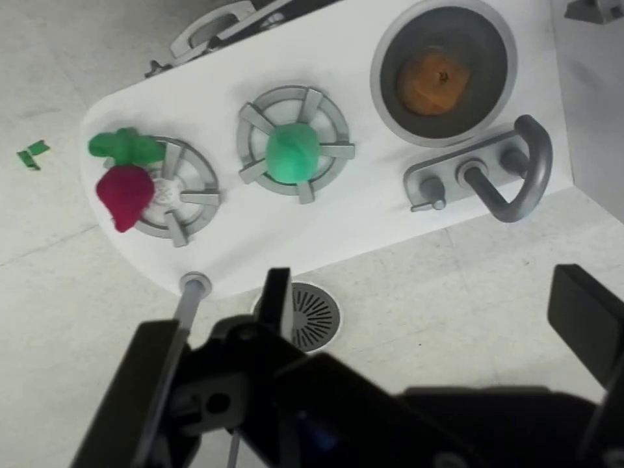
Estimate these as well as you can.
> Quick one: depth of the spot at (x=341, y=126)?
It's 0.58 m away.
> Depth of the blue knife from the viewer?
I can't see the blue knife here.
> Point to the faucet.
(x=487, y=187)
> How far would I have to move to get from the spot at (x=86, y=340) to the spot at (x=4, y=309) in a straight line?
Just about 0.24 m.
